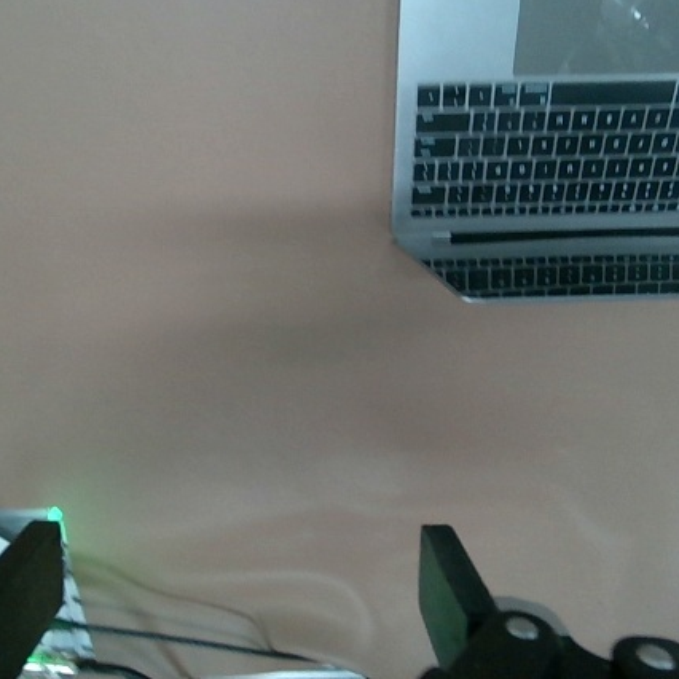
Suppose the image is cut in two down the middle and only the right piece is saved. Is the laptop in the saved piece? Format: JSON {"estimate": "yes"}
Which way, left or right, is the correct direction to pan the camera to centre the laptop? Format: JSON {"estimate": "right"}
